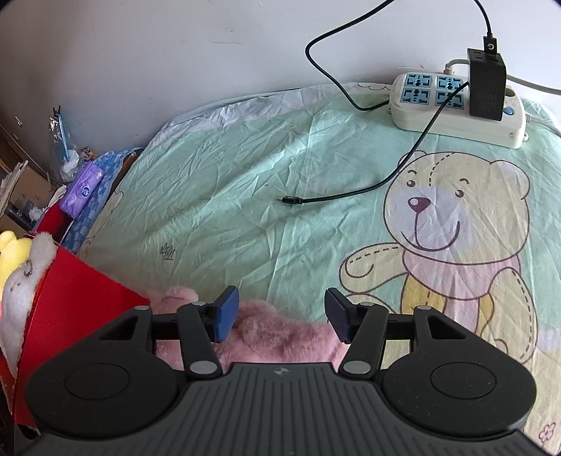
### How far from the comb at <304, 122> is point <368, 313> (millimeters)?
I can't find the comb in this picture.

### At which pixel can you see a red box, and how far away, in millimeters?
<77, 291>, 178mm

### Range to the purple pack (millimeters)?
About 523mm from the camera.

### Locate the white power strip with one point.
<456, 102>

